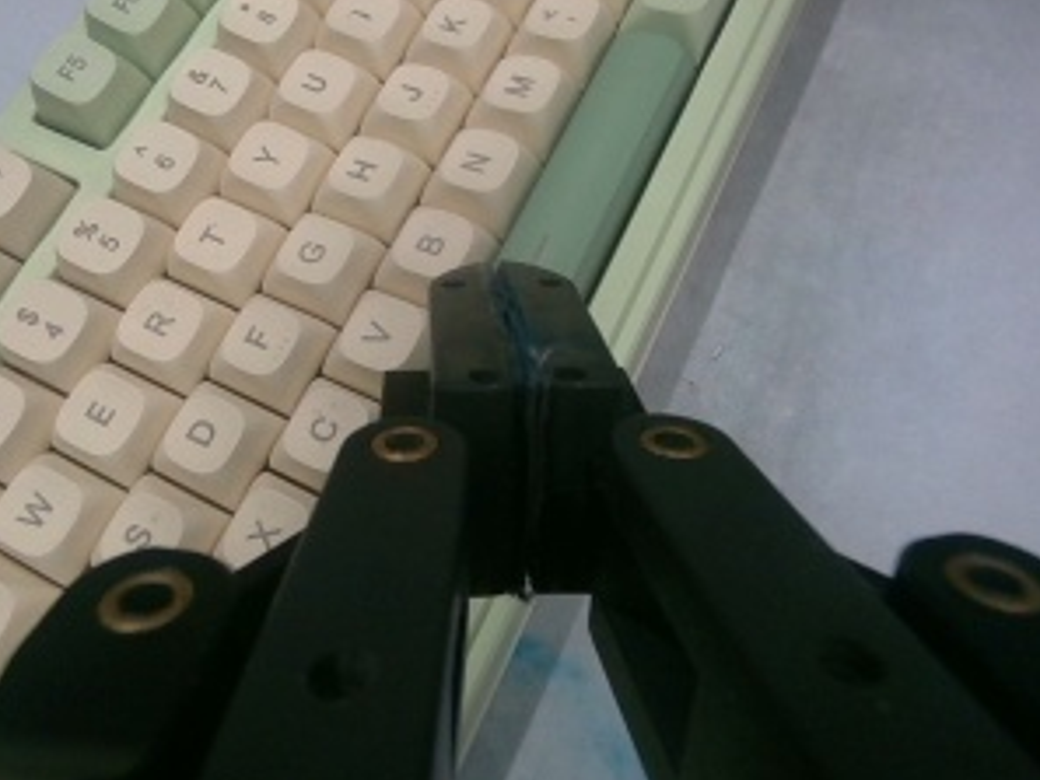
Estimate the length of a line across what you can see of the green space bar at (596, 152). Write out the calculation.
Physical span: about 1.7 cm
Edge pixels: (565, 136), (646, 177)
Span in pixels = sqrt((646 - 565)^2 + (177 - 136)^2) = 91 px
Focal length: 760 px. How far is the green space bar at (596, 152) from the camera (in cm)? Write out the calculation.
Depth = focal length * physical span / span in pixels = 760 * 1.7 / 91 = 14.2 cm
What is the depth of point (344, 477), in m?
0.073
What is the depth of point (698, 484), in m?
0.072
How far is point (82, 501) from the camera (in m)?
0.125
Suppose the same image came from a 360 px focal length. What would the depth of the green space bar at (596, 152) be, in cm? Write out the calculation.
Depth = focal length * physical span / span in pixels = 360 * 1.7 / 91 = 6.7 cm
